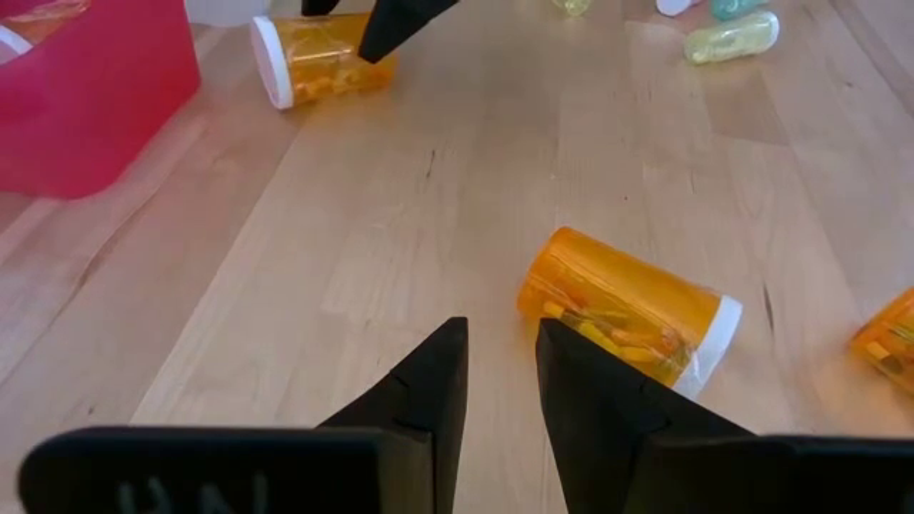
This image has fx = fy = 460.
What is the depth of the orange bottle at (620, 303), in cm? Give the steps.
Actual size ≈ 6.8 cm
Endpoints: (535, 261), (722, 354)
Size in the image = sqrt((722 - 535)^2 + (354 - 261)^2) = 209 px
Distance = focal length * actual size / size in the image = 460 * 6.8 / 209 = 15.0 cm
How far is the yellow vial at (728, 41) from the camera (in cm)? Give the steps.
Actual size ≈ 6.2 cm
Endpoints: (686, 54), (779, 26)
Size in the image = sqrt((779 - 686)^2 + (54 - 26)^2) = 97 px
Distance = focal length * actual size / size in the image = 460 * 6.2 / 97 = 29.4 cm
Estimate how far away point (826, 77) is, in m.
0.312
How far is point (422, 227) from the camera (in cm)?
20.6
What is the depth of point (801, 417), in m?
0.167
